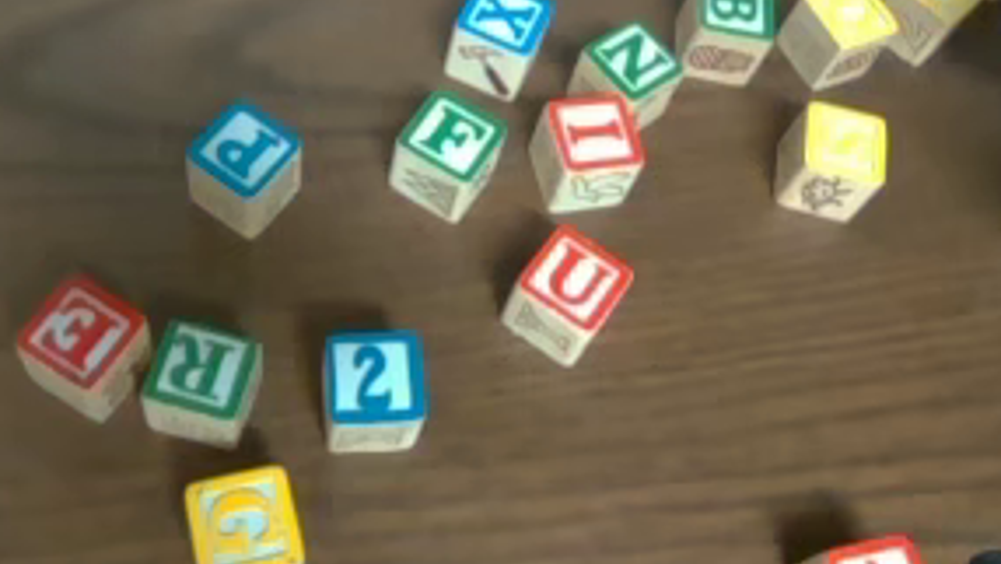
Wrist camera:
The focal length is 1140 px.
Input: In the horizontal range covered by the yellow block seen at column 246, row 527 and the red-edged block seen at column 82, row 345, is the red-edged block seen at column 82, row 345 at the right or left end?
Output: left
Input: If you cropped rows off the bottom of the photo one at a time, which of the yellow block seen at column 246, row 527 or the red-edged block seen at column 82, row 345 would disappear first?
Output: the yellow block
Input: Making a two-panel strip of the yellow block seen at column 246, row 527 and the red-edged block seen at column 82, row 345 arranged as they are in the photo, which panel goes on the left, the red-edged block seen at column 82, row 345 or the yellow block seen at column 246, row 527?
Output: the red-edged block
Input: If the items were listed from top to bottom as they appear in the image, would the yellow block seen at column 246, row 527 come before the red-edged block seen at column 82, row 345?
Output: no
